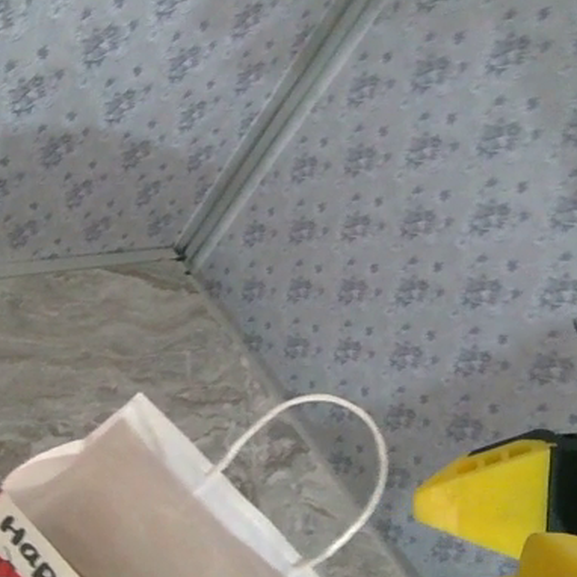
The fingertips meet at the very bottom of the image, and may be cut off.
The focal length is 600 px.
Relative to the jaws, the side-to-side position of the bag at (123,512) is 6.9 centimetres to the left.
From where the picture was taken, the bag at (123,512) is about 42.8 centimetres away.
